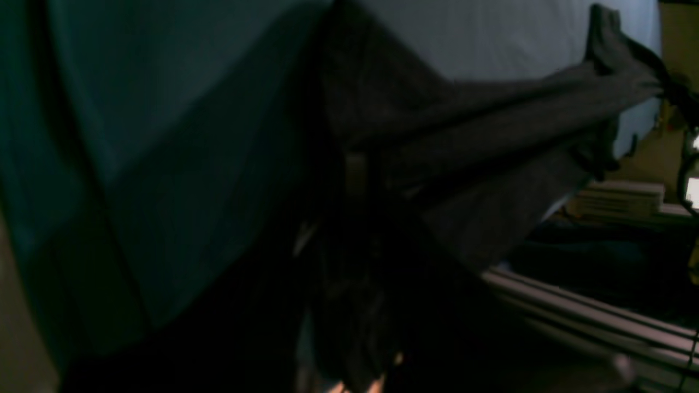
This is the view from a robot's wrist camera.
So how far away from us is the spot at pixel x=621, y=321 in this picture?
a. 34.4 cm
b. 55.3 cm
a. 34.4 cm
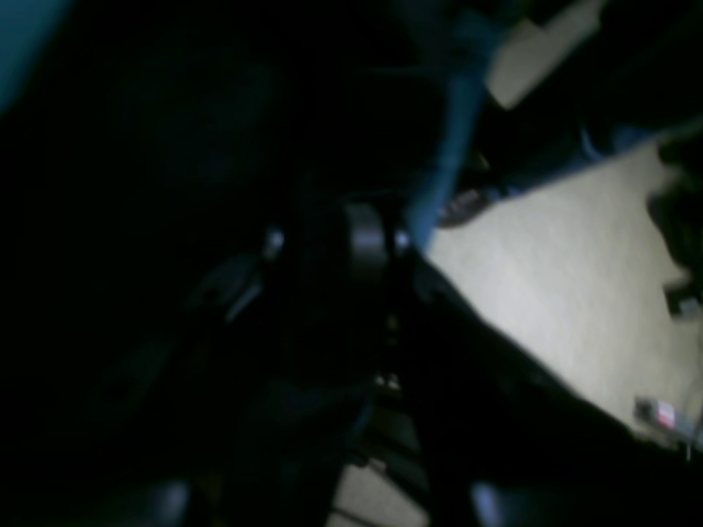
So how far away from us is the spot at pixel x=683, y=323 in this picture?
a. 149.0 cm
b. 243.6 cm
a. 149.0 cm
